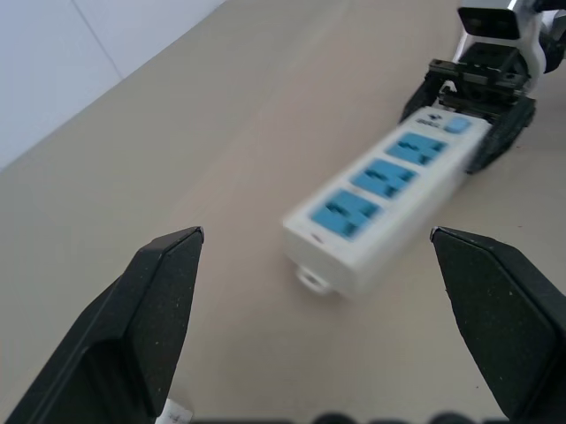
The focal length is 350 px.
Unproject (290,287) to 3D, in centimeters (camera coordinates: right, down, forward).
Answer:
(0.5, 5.6, 26.3)

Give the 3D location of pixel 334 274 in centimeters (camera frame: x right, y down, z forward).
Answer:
(3.2, 3.8, 21.8)

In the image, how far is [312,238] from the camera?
0.220 m

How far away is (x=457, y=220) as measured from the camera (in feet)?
0.888

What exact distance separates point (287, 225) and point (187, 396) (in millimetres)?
130

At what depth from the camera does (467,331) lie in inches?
3.32

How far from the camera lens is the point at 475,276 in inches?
3.14

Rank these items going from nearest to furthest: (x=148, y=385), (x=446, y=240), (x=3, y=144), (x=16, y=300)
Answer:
(x=148, y=385) → (x=446, y=240) → (x=16, y=300) → (x=3, y=144)

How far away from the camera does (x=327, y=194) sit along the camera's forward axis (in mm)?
243

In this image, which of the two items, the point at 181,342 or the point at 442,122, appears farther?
the point at 442,122

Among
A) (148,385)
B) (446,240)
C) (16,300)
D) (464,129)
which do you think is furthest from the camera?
(16,300)

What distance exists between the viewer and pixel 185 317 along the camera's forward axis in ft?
0.285

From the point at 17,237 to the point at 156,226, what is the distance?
0.194 metres

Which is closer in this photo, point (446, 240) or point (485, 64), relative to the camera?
point (446, 240)

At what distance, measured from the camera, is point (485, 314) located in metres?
0.077

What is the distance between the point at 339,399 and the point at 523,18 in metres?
0.295

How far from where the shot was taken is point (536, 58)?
27.3cm

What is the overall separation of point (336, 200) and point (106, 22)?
0.603 metres

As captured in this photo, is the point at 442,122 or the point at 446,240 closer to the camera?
the point at 446,240

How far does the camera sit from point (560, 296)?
64mm

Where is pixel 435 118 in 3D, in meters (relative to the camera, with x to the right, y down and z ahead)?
(0.123, -0.077, 0.280)

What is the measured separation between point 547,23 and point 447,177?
0.165 meters
